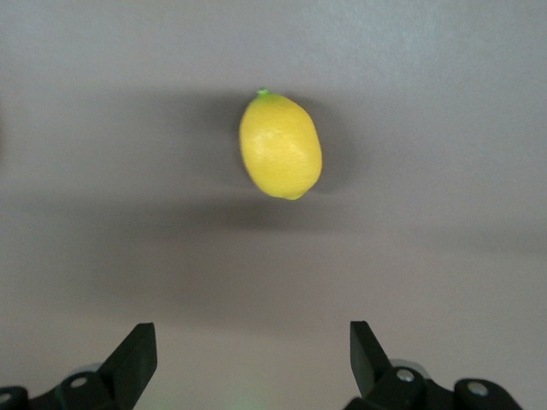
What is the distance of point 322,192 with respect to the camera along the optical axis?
1.077 feet

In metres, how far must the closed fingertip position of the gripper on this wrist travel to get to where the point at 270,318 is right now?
0.240

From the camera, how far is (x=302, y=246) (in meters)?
0.353

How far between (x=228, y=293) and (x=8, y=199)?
0.271 m

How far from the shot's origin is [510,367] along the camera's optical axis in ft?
1.259

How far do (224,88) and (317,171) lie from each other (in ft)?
0.384

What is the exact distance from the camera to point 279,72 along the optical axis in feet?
0.955

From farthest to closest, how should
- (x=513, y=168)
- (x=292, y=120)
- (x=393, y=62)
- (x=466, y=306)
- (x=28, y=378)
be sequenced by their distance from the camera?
1. (x=28, y=378)
2. (x=466, y=306)
3. (x=513, y=168)
4. (x=393, y=62)
5. (x=292, y=120)

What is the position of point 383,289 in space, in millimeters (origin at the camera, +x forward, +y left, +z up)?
(362, -118, -92)

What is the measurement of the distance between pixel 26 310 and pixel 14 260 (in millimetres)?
76

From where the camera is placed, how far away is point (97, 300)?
0.412 metres

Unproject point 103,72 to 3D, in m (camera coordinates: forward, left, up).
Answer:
(0.307, 0.161, 0.126)

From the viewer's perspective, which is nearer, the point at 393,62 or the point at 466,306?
the point at 393,62

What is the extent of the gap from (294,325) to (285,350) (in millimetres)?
43

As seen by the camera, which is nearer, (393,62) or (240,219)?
(393,62)

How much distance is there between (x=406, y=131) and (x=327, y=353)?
275 mm

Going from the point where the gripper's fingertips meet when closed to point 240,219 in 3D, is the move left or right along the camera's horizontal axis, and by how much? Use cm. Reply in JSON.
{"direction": "left", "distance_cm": 2.6}

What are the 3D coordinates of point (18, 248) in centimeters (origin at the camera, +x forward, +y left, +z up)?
(39.5, 31.0, -5.1)

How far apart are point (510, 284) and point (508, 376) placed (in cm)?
13.0

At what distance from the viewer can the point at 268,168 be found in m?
0.265

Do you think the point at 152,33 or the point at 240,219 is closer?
the point at 152,33

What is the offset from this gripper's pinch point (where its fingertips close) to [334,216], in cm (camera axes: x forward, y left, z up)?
(17.2, -7.1, 4.9)

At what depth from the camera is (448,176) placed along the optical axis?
1.013ft

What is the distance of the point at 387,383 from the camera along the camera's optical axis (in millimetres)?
101

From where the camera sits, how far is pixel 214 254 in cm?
36.8

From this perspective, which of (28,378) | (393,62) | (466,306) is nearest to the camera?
(393,62)

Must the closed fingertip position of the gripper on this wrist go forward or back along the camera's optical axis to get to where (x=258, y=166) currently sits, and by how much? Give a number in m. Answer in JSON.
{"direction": "forward", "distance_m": 0.105}
